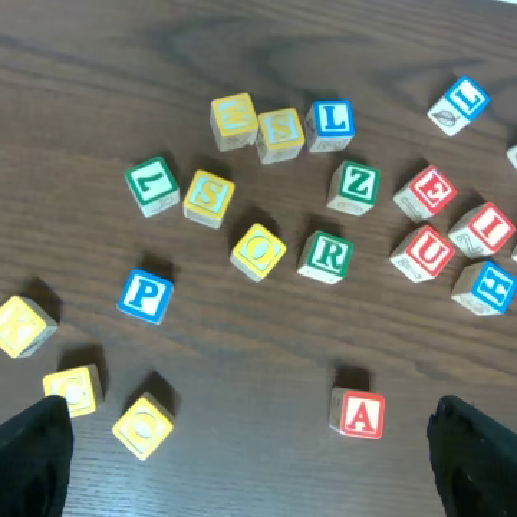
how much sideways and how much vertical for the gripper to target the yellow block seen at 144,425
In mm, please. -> 67 mm left / 161 mm down.
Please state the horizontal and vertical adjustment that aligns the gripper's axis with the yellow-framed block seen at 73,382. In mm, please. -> 113 mm left / 135 mm down.
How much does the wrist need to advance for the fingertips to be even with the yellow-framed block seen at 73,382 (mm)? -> Roughly 167 mm.
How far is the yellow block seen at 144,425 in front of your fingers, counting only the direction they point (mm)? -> Roughly 156 mm.
